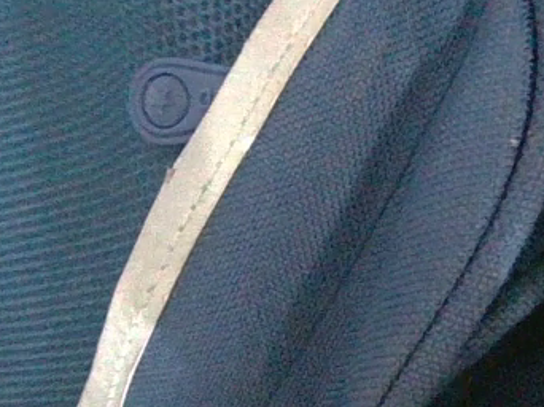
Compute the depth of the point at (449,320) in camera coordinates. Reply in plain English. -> The distance between the lens and the point at (449,320) is 7.3 centimeters.
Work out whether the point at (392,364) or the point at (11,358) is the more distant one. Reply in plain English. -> Out of the point at (392,364) and the point at (11,358), the one further from the camera is the point at (11,358).
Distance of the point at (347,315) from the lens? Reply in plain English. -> The camera sees the point at (347,315) at a depth of 9.1 centimeters.
